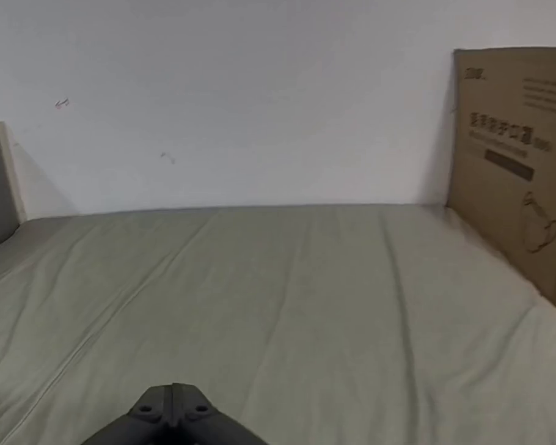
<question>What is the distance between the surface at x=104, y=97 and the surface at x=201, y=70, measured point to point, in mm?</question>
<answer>314 mm</answer>
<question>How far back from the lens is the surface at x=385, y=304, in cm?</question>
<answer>60 cm</answer>
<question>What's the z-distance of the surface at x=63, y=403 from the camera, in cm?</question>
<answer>35 cm</answer>
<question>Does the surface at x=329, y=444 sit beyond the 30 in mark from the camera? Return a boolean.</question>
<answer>False</answer>
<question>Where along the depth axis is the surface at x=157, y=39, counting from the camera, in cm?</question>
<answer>89 cm</answer>
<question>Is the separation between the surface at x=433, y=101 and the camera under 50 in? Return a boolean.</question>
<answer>True</answer>
